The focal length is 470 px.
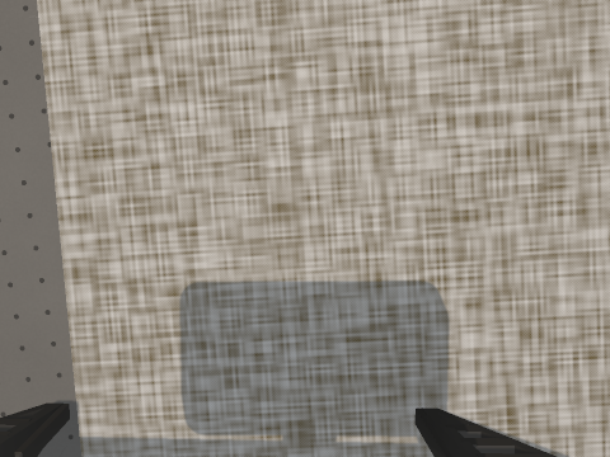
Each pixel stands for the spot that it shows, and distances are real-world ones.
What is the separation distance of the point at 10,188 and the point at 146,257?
4.6cm

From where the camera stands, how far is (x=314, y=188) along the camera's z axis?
5.36 inches

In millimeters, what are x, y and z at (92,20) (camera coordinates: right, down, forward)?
(-62, -60, 131)

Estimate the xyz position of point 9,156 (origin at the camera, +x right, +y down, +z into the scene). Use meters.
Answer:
(-0.088, -0.022, 0.134)

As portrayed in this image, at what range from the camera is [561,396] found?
14.2 cm

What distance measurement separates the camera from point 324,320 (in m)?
0.139

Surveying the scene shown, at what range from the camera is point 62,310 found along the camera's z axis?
0.452ft

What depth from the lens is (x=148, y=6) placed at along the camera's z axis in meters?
0.131

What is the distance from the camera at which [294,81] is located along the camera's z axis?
13.4 centimetres

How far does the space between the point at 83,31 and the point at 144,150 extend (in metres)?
0.038

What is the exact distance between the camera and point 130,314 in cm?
13.7

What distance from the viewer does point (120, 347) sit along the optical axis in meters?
0.138

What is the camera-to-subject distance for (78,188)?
134 millimetres

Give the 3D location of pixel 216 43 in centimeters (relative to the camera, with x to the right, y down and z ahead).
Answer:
(-2.5, -5.3, 13.2)
